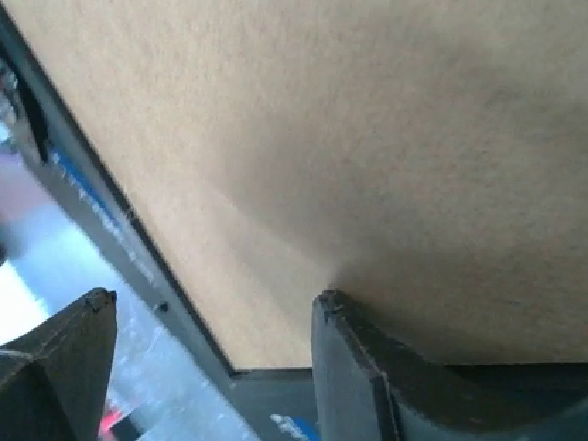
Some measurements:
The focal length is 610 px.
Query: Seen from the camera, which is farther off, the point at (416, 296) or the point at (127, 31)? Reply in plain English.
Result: When the point at (416, 296) and the point at (127, 31) are compared by camera distance, the farther is the point at (127, 31).
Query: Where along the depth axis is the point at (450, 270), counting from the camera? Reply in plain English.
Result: Measured from the camera, the point at (450, 270) is 123mm away.
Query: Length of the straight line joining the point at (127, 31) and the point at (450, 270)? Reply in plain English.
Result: The distance separating the point at (127, 31) and the point at (450, 270) is roughly 118mm.
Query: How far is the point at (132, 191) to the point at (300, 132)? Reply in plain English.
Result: The distance of the point at (132, 191) from the point at (300, 132) is about 136mm.
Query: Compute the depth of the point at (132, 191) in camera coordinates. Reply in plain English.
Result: The point at (132, 191) lies at roughly 256mm from the camera.
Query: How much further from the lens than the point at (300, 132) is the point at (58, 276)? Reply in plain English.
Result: Compared with the point at (300, 132), the point at (58, 276) is farther from the lens by 388mm.
